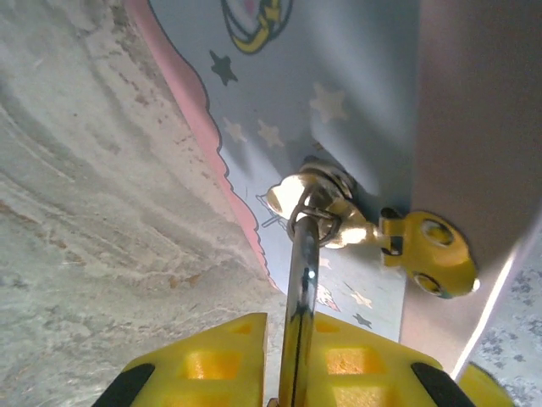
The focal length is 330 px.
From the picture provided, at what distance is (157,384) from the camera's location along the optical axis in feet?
0.187

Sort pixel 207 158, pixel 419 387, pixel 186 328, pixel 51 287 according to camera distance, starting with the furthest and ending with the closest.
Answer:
pixel 186 328 → pixel 207 158 → pixel 51 287 → pixel 419 387

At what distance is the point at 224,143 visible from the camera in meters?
0.086

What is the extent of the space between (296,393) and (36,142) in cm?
6.7

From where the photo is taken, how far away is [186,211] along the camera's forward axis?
0.331ft

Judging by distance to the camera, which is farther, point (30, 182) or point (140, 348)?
point (140, 348)

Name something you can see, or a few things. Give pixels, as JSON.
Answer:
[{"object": "pastel tin", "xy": [339, 69]}]

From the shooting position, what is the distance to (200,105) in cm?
8.0

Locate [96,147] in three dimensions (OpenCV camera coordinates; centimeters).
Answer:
(-3.9, -1.2, 7.3)

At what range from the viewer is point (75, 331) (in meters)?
0.087

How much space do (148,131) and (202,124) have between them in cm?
1.3

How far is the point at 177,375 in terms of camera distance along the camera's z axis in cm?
6.0

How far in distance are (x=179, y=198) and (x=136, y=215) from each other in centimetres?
1.3

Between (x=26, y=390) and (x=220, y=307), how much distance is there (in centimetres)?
6.6

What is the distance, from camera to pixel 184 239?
0.342ft

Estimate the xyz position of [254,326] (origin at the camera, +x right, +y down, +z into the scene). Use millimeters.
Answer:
(-4, 30, 80)

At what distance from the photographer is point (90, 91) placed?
0.224 feet

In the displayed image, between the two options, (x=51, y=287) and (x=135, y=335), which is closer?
(x=51, y=287)
